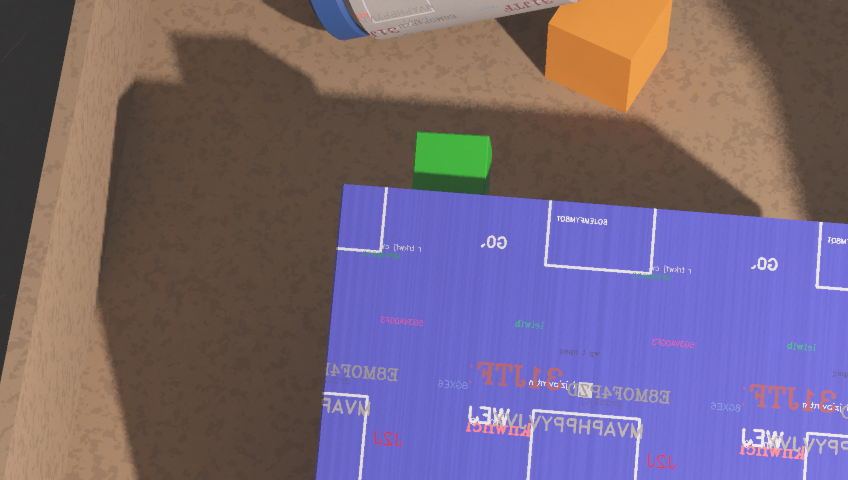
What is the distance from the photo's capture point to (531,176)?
1254 mm

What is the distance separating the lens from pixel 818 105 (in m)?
1.274

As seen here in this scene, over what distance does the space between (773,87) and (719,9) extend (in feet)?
0.157

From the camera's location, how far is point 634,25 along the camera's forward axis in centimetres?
124.8

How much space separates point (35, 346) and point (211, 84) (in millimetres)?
228

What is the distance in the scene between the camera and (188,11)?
4.267ft

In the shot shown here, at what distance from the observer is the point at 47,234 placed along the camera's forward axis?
43.26 inches

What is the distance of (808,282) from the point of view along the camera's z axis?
1.096 metres

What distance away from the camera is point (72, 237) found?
3.767 ft

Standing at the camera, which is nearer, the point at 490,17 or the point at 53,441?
the point at 53,441

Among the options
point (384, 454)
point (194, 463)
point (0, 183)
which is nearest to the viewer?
point (384, 454)

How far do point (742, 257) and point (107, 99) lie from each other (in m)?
0.281

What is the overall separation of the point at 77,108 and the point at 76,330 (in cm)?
9.7

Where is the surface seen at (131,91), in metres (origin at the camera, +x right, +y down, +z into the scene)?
(-0.128, -0.065, 1.270)

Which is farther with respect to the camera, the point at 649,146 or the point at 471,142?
the point at 649,146

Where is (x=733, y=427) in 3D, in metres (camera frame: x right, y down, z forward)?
(0.116, 0.070, 1.088)

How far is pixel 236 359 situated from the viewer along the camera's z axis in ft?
3.953
